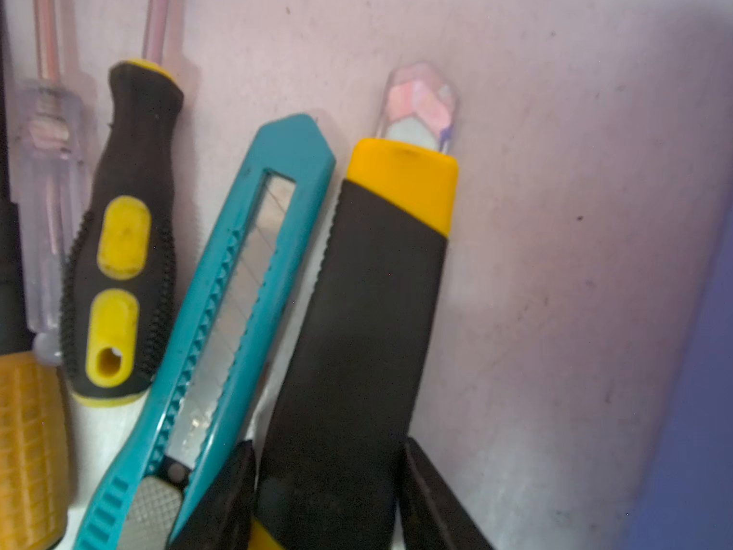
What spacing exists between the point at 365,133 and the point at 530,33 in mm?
51

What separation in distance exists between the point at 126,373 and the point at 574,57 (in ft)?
0.47

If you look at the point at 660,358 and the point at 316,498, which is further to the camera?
the point at 660,358

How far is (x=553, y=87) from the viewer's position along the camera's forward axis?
9.7 cm

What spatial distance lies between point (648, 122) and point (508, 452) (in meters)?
0.09

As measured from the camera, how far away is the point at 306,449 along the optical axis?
79 millimetres

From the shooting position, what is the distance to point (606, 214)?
0.10 meters

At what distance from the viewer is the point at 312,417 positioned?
0.261 feet

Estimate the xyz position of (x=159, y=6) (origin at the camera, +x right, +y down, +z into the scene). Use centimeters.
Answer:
(-6.2, -7.5, 8.8)

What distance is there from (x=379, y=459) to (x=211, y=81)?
109mm

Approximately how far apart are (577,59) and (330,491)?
12.5 cm

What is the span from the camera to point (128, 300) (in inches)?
2.81

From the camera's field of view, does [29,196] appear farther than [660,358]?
No

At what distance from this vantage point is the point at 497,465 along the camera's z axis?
10.2 centimetres

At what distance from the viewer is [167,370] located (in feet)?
0.27

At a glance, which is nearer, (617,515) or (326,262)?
(326,262)

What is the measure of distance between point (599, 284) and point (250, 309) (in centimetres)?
9.9

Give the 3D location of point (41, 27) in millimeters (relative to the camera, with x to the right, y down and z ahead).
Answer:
(-98, -71, 84)

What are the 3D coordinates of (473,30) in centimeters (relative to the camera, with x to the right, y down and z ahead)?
(2.9, -6.4, 9.5)

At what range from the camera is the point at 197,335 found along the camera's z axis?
0.09 metres

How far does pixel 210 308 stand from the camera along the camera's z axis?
0.282 ft
